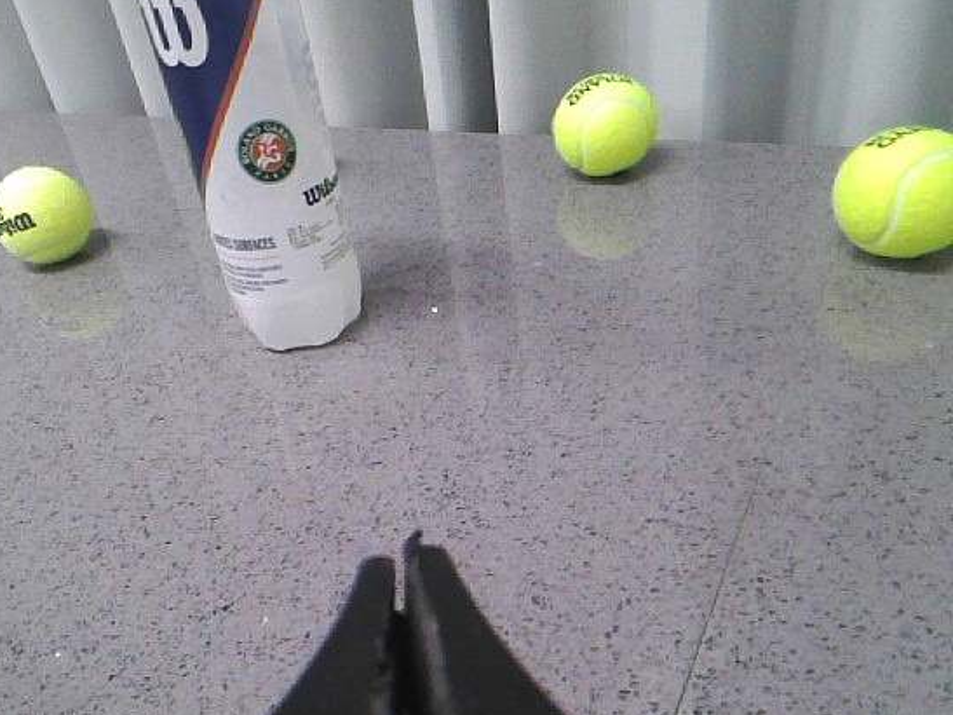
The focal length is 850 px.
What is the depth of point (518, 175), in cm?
61.2
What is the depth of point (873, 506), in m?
0.309
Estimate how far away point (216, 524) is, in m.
0.360
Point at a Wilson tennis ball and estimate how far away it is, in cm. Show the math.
Pixel: (40, 210)
Edges: (21, 255), (62, 174)
Span in pixels = sqrt((62 - 21)**2 + (255 - 174)**2) = 91 px
Physical span ~ 6.3 cm
Depth = focal length * physical span / span in pixels = 850 * 6.3 / 91 = 58.8 cm
